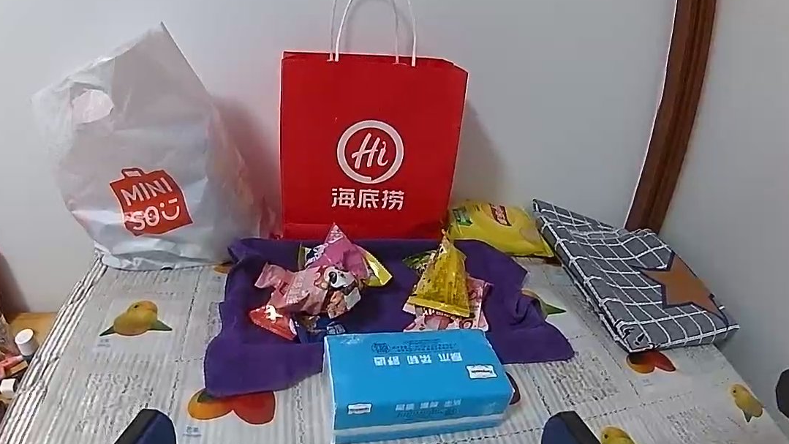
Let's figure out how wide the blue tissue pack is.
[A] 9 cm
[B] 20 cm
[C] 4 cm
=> [A]
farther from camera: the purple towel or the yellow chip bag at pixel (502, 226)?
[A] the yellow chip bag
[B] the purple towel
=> [A]
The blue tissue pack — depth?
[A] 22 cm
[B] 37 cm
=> [B]
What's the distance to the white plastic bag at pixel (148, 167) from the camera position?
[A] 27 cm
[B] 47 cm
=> [B]
